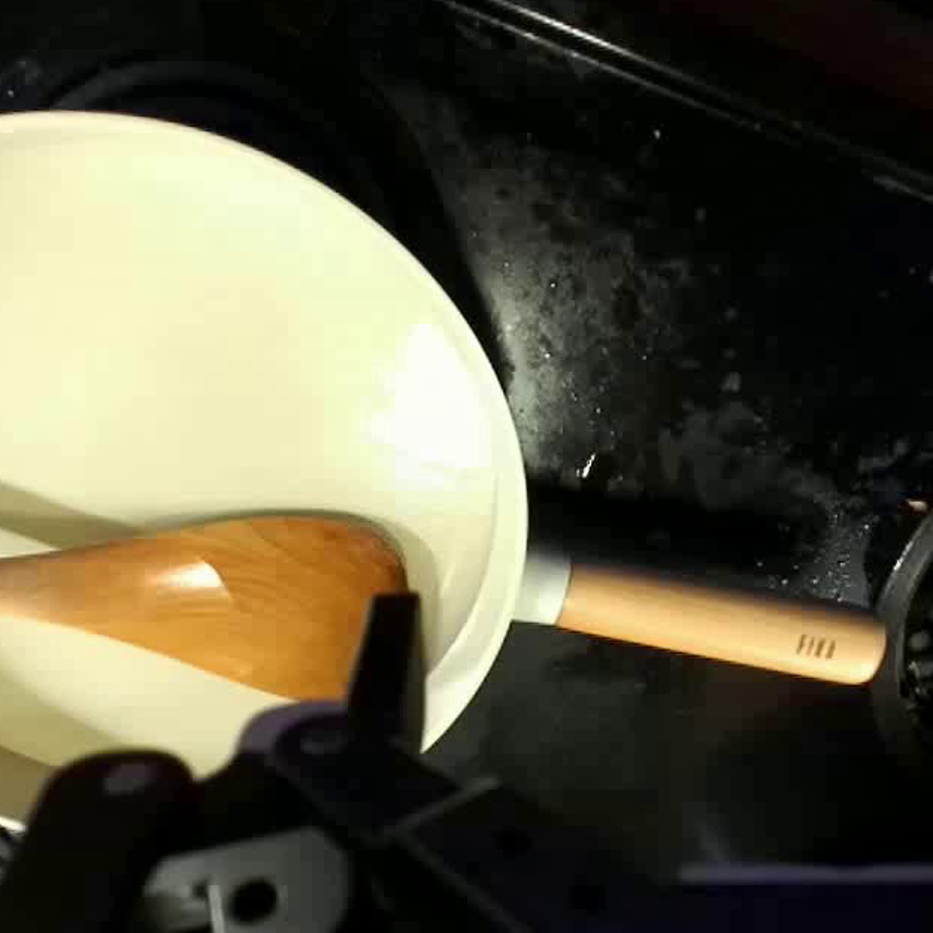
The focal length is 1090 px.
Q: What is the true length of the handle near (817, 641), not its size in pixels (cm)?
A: Approximately 13.7 cm
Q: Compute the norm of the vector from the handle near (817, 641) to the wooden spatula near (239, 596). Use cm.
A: Approximately 23.6 cm
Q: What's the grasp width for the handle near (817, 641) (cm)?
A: Approximately 2.9 cm
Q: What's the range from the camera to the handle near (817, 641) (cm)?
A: Approximately 44.6 cm
